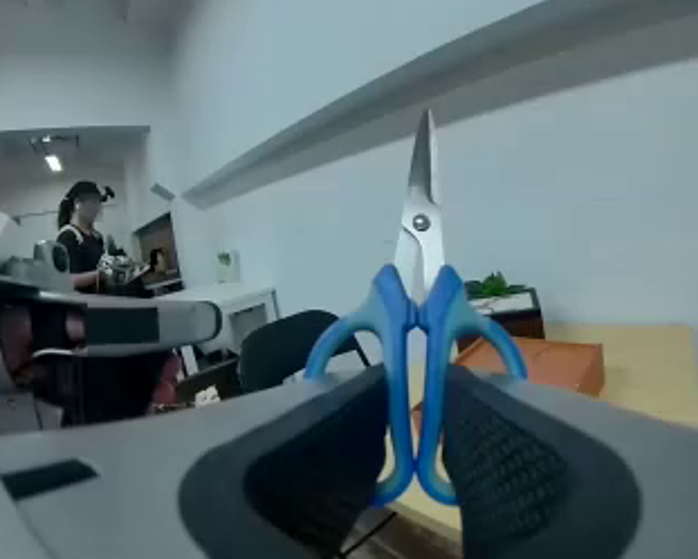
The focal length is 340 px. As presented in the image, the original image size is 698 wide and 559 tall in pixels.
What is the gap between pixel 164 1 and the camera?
7.965 ft

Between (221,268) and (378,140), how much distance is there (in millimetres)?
1861

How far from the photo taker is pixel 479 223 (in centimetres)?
92.2

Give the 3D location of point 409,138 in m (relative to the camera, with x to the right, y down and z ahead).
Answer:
(0.191, -0.461, 1.029)

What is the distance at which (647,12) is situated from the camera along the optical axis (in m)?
0.395

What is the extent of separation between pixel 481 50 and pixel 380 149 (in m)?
0.516

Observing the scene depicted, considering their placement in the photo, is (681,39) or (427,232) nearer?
(427,232)

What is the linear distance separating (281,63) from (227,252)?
160.9 cm

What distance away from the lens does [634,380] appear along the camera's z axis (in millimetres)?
496

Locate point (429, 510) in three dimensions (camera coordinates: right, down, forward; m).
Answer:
(0.094, 0.314, 0.421)

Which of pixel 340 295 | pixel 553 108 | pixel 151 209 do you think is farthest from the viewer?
pixel 151 209

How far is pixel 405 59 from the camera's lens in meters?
0.776

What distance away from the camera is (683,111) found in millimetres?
427

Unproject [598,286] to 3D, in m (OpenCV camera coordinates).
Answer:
(0.605, 0.042, 0.704)

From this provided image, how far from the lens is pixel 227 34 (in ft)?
5.424

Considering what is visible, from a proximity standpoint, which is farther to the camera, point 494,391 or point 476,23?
point 476,23

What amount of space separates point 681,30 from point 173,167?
12.048 ft

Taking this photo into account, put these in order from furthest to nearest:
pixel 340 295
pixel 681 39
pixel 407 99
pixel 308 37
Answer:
pixel 340 295
pixel 308 37
pixel 407 99
pixel 681 39

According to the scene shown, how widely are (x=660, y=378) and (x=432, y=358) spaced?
0.646 m

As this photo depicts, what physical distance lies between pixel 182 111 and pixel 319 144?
1.917m

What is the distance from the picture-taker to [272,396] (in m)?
0.092

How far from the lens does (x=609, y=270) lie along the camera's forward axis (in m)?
0.671
